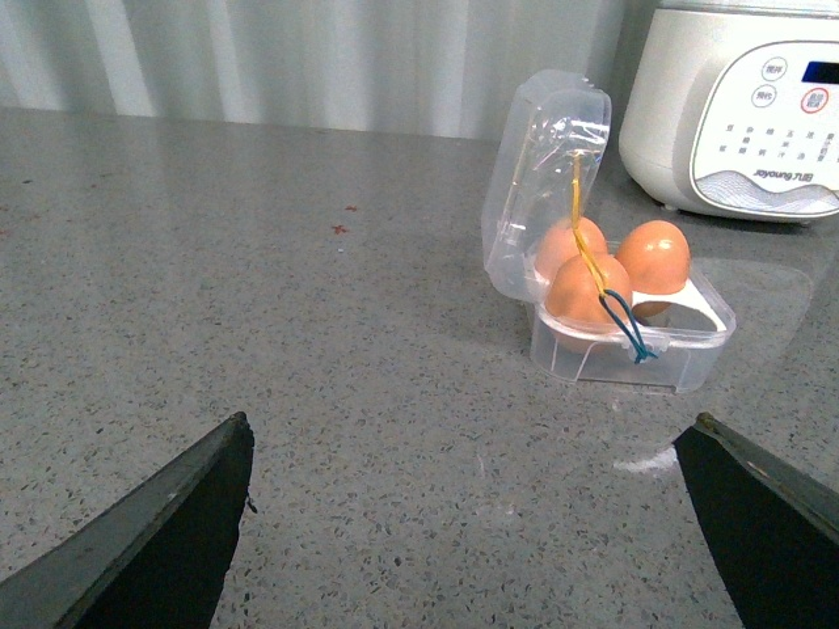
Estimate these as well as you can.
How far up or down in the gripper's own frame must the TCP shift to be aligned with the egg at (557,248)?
1.4 in down
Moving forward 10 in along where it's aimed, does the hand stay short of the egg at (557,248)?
no
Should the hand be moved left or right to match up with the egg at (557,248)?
right
